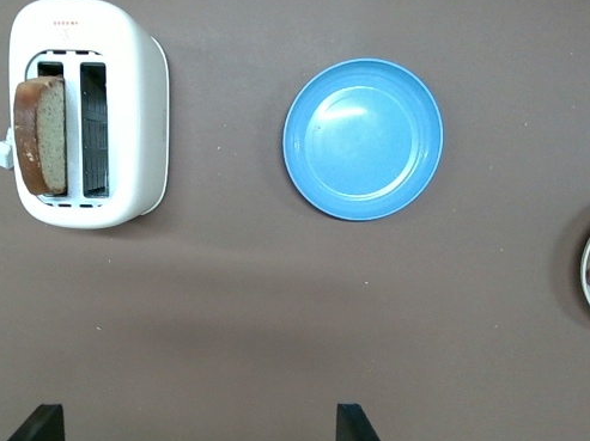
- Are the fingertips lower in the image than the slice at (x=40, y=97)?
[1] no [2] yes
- 2
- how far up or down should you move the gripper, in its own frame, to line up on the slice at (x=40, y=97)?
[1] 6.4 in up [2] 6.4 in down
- 1
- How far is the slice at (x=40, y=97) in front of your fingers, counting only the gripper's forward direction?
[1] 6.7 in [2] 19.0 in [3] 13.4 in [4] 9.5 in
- 4
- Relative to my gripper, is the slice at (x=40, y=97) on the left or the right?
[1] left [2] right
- 1
